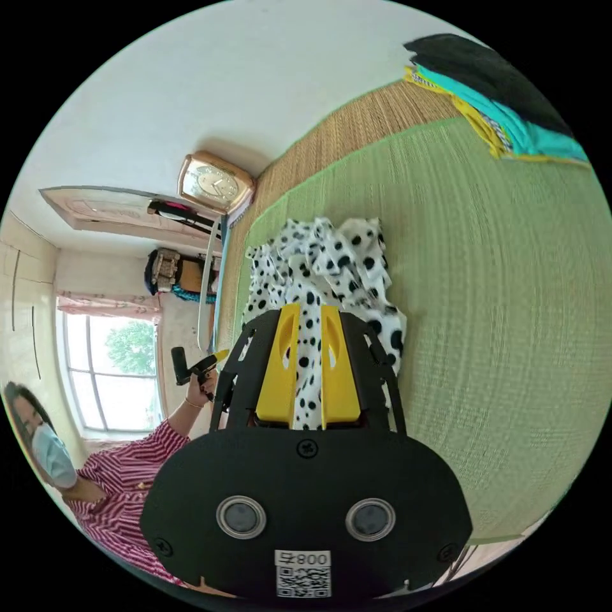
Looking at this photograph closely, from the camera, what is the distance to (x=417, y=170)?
0.220 meters

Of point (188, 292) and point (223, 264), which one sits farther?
point (188, 292)

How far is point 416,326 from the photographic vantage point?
0.226 m

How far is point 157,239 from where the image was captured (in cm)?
132.6

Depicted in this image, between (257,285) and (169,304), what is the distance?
2383 millimetres

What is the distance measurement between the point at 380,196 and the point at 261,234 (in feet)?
1.525

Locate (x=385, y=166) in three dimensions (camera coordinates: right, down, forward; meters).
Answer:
(0.154, -0.284, 0.264)

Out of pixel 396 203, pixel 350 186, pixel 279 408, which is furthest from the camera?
pixel 350 186

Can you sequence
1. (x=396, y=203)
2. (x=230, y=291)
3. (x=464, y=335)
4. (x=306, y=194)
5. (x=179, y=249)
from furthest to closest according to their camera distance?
(x=179, y=249), (x=230, y=291), (x=306, y=194), (x=396, y=203), (x=464, y=335)

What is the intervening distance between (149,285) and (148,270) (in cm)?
15.7

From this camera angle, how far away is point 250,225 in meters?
0.709

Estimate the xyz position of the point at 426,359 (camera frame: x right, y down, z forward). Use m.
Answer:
(0.165, 0.067, 0.210)

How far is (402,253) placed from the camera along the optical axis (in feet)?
0.818

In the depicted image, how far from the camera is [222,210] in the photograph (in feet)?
2.829

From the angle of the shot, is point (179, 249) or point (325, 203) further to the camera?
point (179, 249)

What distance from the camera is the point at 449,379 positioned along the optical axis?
0.602 feet

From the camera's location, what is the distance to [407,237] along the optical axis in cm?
24.5

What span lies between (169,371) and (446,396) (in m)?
3.216

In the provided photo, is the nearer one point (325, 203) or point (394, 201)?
point (394, 201)

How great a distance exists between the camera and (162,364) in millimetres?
2142

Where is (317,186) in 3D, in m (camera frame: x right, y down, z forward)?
(0.027, -0.326, 0.404)

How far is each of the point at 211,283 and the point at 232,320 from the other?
1.449 meters

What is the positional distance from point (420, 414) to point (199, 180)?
1.106 m
